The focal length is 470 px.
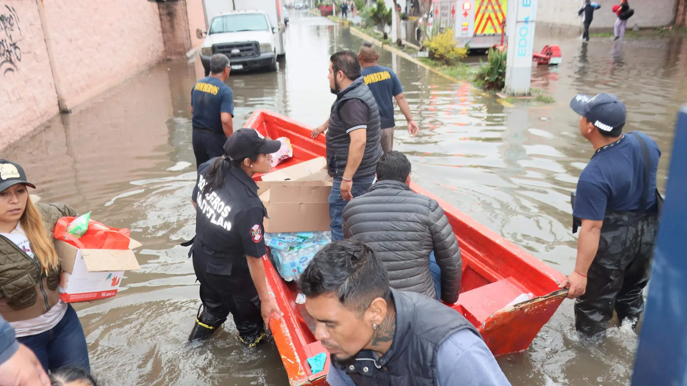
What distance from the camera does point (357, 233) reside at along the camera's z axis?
282 centimetres

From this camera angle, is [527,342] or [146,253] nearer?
[527,342]

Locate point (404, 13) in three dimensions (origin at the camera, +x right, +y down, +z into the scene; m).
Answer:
(4.25, -12.51, 32.69)

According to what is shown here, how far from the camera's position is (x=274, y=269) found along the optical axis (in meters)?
3.87

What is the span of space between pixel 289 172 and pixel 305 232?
81cm

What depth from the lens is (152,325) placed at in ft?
13.5

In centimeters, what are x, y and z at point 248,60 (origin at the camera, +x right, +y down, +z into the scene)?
(-303, -422, 1493)

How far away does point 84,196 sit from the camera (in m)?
6.61

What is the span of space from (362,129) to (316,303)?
8.12 ft

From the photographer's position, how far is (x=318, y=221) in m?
4.22

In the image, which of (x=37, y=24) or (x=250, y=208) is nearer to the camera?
(x=250, y=208)

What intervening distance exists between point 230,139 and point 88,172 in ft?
18.4

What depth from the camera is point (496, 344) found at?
3.27 meters

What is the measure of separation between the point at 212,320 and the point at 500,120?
25.0 feet

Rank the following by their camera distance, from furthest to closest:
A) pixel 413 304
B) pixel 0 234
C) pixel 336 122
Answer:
1. pixel 336 122
2. pixel 0 234
3. pixel 413 304

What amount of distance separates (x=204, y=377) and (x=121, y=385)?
1.97 feet

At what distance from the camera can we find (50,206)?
2.77m

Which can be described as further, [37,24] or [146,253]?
[37,24]

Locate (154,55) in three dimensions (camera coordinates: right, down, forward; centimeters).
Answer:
(-733, -534, 1816)

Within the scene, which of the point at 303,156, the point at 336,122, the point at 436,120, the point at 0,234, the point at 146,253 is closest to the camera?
the point at 0,234

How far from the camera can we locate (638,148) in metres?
3.00

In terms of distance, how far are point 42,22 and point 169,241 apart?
25.7 ft

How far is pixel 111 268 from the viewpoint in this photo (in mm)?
2551
